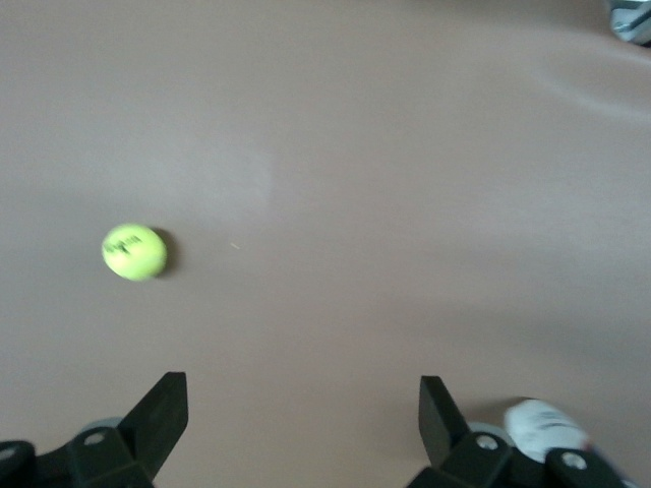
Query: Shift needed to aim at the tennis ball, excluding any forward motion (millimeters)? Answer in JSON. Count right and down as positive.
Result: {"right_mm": -225, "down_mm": -31}
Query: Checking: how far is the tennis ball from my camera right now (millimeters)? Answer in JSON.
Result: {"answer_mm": 474}
